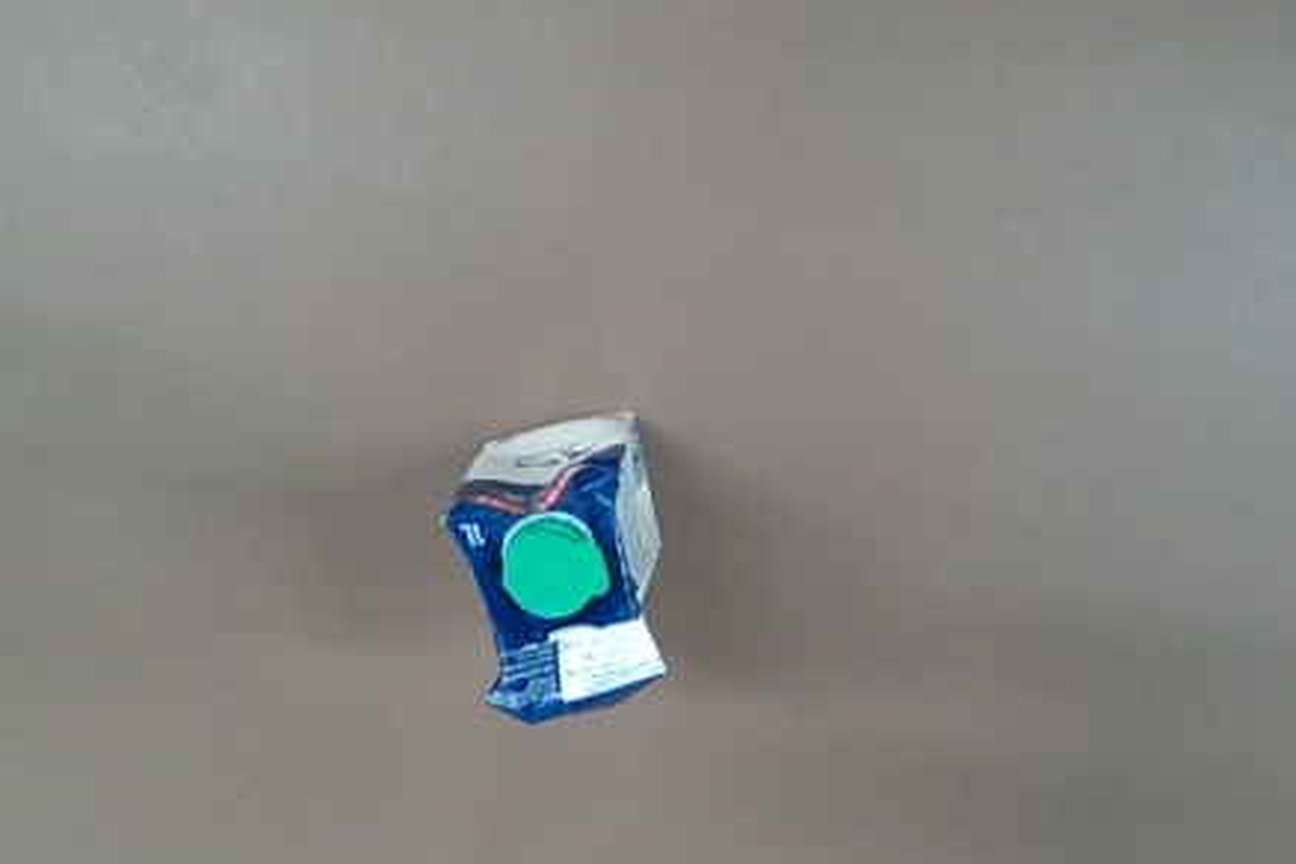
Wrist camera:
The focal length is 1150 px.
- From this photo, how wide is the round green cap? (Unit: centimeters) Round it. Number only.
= 3
